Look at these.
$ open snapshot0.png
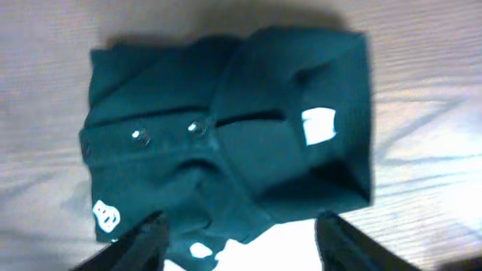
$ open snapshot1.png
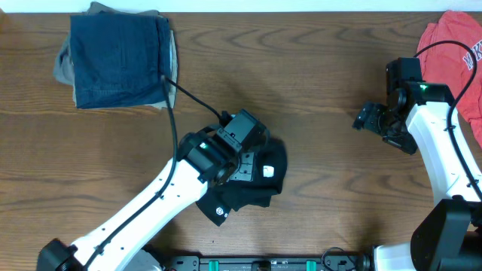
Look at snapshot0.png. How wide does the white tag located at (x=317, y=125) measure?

about 2.7 cm

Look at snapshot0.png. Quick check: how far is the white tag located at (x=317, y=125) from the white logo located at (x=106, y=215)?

about 19.0 cm

